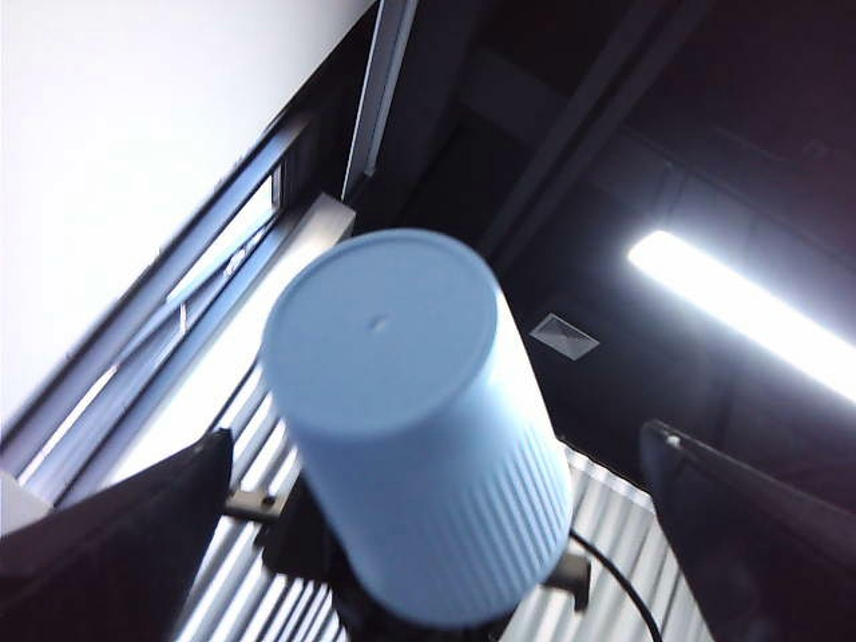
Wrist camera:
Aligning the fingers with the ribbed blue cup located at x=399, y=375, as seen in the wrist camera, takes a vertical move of 0.013 m up.
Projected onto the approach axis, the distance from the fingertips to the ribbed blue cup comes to 0.007 m.
